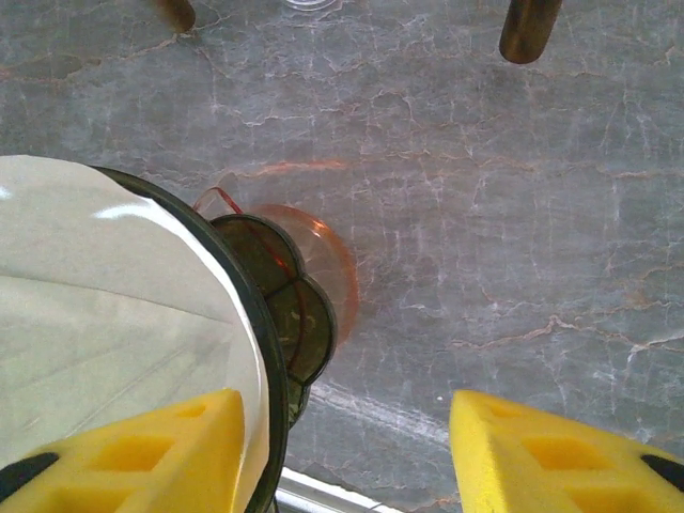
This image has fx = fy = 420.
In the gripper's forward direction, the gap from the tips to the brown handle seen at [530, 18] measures 14.5 centimeters.
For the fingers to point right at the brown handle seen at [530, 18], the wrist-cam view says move up.
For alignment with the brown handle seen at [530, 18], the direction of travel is right.
